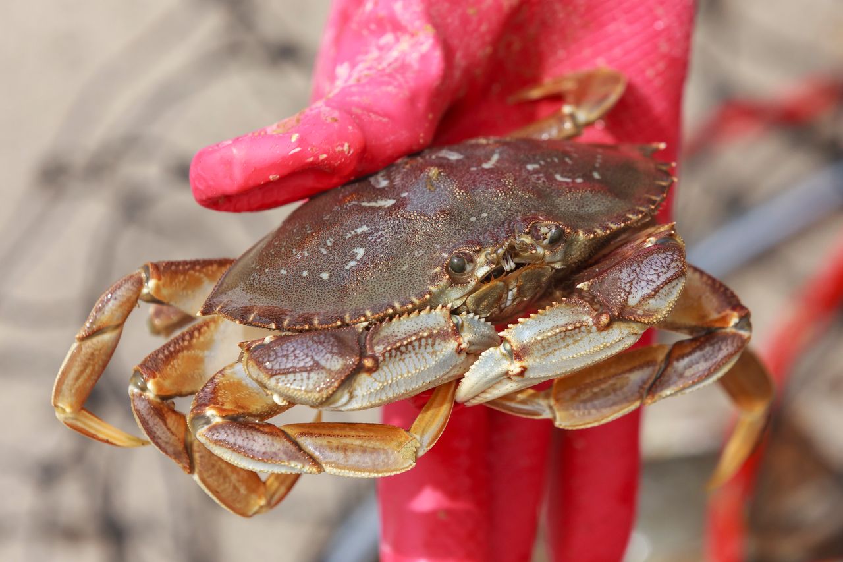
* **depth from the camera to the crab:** 31.0 centimetres
